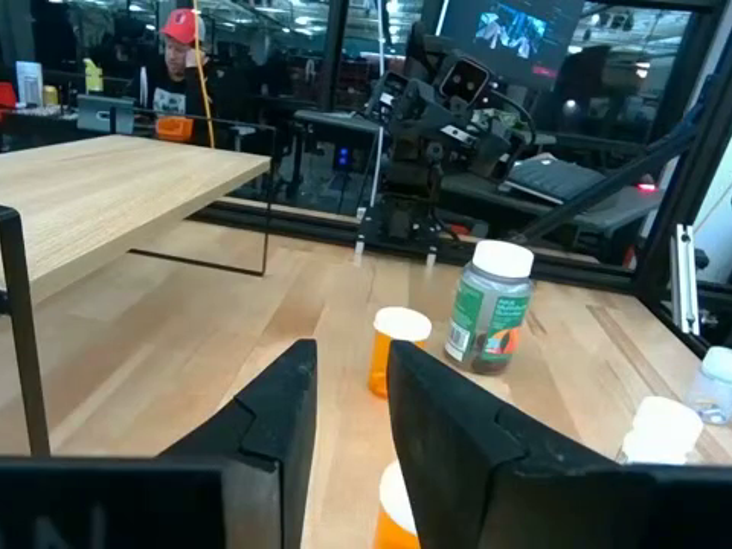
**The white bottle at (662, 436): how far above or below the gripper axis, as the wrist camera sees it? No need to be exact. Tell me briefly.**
Approximately 148 mm down.

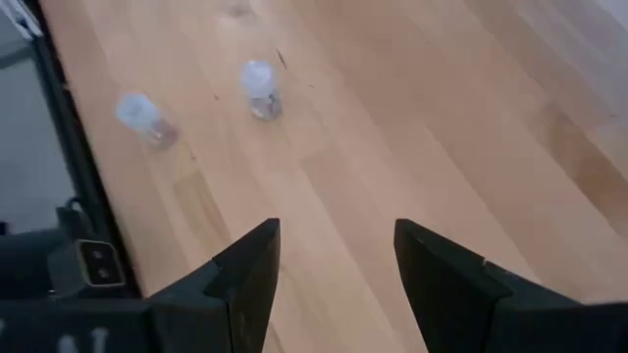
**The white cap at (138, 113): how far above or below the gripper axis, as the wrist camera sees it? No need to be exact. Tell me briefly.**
Approximately 10 mm up.

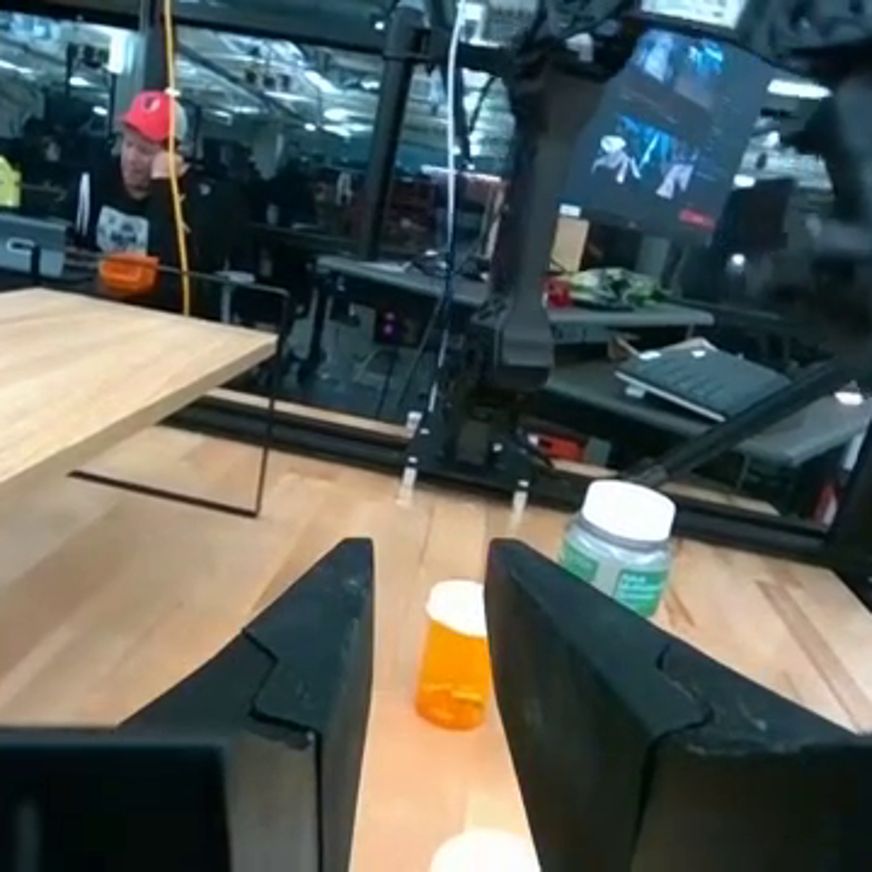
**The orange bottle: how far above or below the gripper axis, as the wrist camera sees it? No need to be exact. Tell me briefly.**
Approximately 198 mm down.

